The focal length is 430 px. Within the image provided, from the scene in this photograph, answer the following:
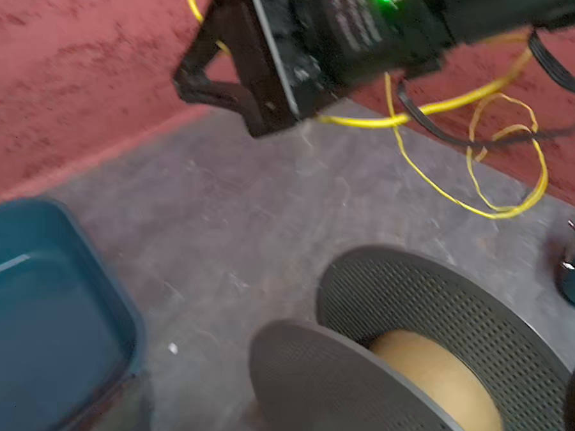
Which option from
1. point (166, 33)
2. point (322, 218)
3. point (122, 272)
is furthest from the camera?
point (166, 33)

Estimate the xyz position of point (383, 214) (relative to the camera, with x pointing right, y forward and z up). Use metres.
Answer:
(0.122, 0.532, 0.002)

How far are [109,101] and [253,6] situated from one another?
51.8 cm

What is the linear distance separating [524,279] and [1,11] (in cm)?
61.4

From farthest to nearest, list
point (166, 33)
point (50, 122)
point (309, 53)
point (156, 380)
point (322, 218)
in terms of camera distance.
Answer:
1. point (166, 33)
2. point (50, 122)
3. point (322, 218)
4. point (156, 380)
5. point (309, 53)

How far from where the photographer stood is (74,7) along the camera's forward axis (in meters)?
0.52

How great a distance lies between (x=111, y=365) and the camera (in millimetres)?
414

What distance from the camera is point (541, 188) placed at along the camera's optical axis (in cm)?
54.9

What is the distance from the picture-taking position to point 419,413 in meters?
0.19

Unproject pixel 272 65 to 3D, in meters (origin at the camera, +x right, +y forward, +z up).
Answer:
(-0.005, 0.154, 0.051)

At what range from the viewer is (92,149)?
630 mm

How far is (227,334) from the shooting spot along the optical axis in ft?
1.41

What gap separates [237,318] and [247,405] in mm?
79

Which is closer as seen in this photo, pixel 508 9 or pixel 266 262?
pixel 508 9

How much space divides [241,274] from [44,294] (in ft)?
0.59

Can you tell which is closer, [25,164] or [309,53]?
[309,53]

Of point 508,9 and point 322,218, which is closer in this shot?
point 508,9

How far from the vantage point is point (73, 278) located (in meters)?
0.48

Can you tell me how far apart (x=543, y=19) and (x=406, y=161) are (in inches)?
19.09

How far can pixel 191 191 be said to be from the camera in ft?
1.87

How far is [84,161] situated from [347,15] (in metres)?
0.55

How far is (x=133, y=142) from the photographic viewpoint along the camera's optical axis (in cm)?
65.2

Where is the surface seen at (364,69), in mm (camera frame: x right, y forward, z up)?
(31, 166, 55)
